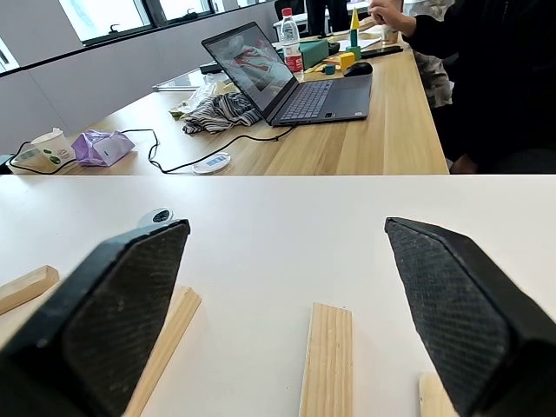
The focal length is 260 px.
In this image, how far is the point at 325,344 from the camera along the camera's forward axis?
0.220m

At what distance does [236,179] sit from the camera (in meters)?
0.490

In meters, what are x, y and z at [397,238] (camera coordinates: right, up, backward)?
(0.040, -0.008, -0.093)

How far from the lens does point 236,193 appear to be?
1.501 ft

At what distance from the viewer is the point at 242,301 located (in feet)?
0.950

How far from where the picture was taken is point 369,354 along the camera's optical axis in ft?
0.736

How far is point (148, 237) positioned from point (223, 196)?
39.0cm

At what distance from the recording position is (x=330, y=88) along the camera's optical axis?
801 mm

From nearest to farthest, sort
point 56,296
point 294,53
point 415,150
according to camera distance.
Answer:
1. point 56,296
2. point 415,150
3. point 294,53

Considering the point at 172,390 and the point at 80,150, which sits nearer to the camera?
the point at 172,390

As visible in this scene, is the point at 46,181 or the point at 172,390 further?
the point at 46,181

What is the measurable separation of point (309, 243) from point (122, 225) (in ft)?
1.085

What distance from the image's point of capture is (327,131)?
0.600m

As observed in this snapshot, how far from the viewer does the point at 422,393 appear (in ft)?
0.641

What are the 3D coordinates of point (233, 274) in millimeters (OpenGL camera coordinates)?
(-63, -73, -322)

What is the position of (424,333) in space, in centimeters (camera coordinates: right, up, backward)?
(4.1, -3.4, -7.7)

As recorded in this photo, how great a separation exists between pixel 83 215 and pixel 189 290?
0.362 metres

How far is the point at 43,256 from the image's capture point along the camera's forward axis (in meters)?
0.427

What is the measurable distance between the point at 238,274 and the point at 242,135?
0.455 metres

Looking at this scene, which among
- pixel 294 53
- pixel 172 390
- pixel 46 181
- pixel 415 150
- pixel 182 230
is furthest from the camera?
pixel 294 53

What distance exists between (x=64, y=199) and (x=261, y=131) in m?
0.464

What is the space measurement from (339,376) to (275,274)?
13.2 centimetres
